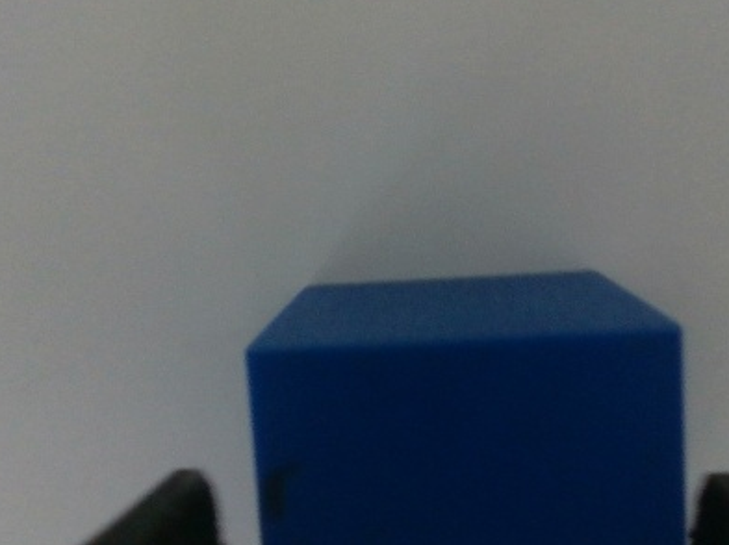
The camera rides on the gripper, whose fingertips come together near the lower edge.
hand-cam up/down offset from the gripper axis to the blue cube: 1.5 cm up.
